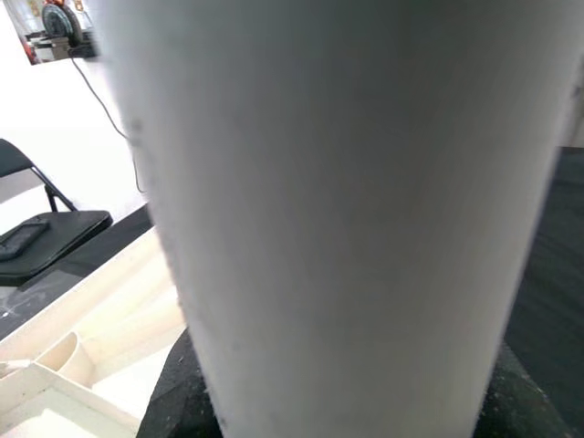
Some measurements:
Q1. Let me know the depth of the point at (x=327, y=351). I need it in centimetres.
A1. about 5.5 centimetres

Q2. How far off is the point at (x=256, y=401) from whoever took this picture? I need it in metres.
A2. about 0.062 metres

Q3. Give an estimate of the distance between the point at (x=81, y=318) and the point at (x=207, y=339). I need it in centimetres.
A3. about 41.9 centimetres

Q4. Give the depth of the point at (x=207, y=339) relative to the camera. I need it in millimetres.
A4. about 62 millimetres

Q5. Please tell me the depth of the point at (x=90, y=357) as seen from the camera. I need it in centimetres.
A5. about 35.9 centimetres

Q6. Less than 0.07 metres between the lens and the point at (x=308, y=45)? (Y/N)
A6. Y

